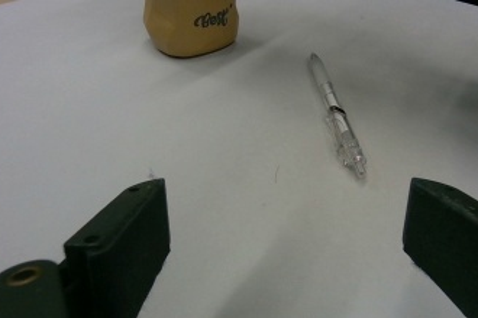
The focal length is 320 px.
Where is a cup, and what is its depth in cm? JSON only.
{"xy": [191, 26], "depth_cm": 25.9}
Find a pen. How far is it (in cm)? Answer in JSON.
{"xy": [336, 116], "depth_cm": 22.9}
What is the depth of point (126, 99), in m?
0.237
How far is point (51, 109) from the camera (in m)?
0.223
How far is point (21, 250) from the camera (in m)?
0.152
